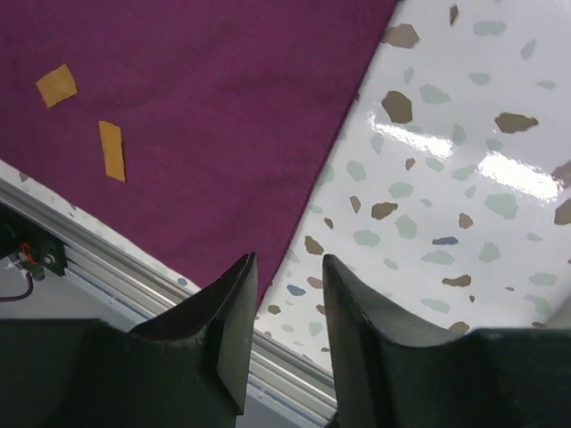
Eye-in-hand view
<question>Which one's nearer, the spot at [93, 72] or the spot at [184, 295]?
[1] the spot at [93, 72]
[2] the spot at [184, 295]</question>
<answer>1</answer>
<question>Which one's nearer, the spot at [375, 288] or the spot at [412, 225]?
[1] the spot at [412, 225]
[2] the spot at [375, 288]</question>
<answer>1</answer>
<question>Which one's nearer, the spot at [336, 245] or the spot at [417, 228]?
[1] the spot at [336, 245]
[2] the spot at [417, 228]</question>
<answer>2</answer>
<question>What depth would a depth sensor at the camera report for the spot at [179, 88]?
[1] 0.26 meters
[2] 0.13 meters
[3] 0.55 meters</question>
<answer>1</answer>
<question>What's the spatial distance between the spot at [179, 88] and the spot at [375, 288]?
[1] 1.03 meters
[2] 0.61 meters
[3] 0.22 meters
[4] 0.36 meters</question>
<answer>3</answer>
